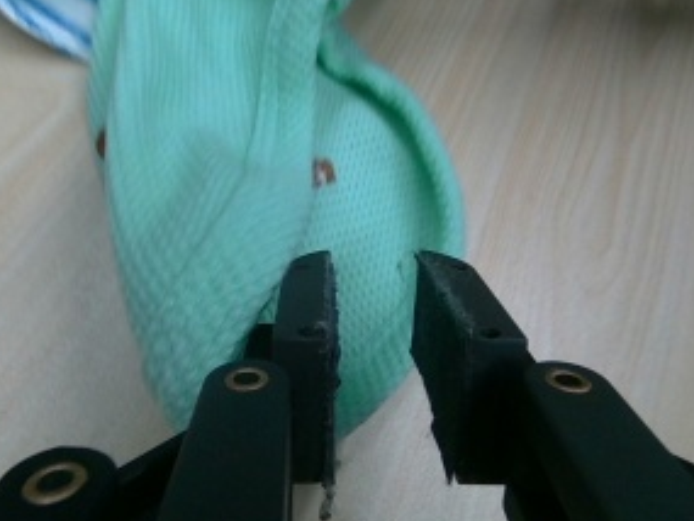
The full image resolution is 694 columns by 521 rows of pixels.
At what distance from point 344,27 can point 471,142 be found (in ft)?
0.193

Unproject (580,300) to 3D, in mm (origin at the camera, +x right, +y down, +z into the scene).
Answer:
(68, 12, 155)

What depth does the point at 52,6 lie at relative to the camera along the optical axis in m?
0.150

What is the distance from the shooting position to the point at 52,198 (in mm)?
132

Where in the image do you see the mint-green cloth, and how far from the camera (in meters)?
(227, 191), 0.101 meters

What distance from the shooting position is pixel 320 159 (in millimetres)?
135

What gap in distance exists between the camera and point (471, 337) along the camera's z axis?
0.240ft

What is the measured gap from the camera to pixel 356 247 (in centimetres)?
12.8

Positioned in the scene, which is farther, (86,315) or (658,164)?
(658,164)

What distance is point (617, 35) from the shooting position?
217 millimetres

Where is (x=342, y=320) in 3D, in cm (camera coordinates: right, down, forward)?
(-0.1, 1.3, 11.8)

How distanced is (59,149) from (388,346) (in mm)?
101

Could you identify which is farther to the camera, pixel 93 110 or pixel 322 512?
pixel 93 110

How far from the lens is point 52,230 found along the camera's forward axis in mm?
129

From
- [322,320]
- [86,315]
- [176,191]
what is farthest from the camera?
[86,315]

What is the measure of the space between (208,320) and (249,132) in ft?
0.172

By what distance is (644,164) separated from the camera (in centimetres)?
18.7

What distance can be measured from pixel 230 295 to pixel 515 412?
0.156ft
